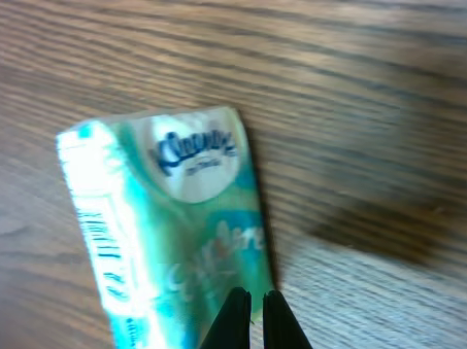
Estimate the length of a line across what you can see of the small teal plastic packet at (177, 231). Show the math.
Real size ≈ 5.2 cm
Endpoints: (90, 257), (259, 208)
Apparent size = √((259 - 90)² + (257 - 208)²) = 176 px
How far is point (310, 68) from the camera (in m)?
0.101
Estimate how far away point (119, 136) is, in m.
0.075
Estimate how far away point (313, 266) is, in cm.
11.7
